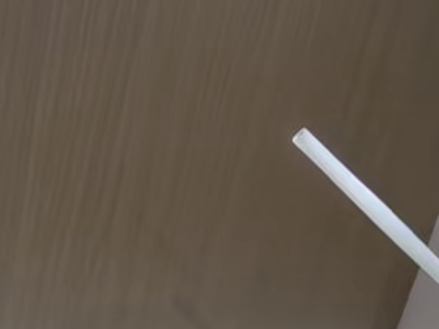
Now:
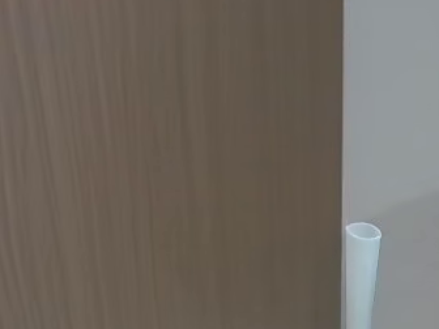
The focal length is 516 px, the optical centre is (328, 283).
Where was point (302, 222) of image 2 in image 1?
[435, 175]
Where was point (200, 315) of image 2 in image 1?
[335, 211]
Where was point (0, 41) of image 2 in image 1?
out of view
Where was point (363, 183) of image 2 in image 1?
out of view
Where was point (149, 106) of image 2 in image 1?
[355, 25]
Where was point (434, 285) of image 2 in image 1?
out of view
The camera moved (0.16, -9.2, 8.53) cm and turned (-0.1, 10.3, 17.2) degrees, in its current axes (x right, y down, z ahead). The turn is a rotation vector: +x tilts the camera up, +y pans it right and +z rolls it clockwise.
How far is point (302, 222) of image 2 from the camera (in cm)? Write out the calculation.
In image 1: (435, 175)
Lens distortion: small
Corrected for the turn = (435, 175) rotated by (0.1, -10.3, -17.2) degrees = (306, 163)
Parallax in y = 163 - 222 = -59 px
Pixels from centre = 163 - 283 = -120 px
Depth = (focal length * move down - pixels from centre * move ahead) / parallax = (516 * (-9.2) - (-120) * 8.53) / (-59) = (-4747.2 - (-1023.6)) / (-59) = -3723.6 / (-59) = 63.1 cm
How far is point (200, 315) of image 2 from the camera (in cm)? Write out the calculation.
In image 1: (335, 211)
Lens distortion: small
Corrected for the turn = (335, 211) rotated by (0.1, -10.3, -17.2) degrees = (221, 224)
Parallax in y = 224 - 315 = -91 px
Pixels from centre = 224 - 283 = -59 px
Depth = (focal length * move down - pixels from centre * move ahead) / parallax = (516 * (-9.2) - (-59) * 8.53) / (-91) = (-4747.2 - (-503.27)) / (-91) = -4243.93 / (-91) = 46.6 cm
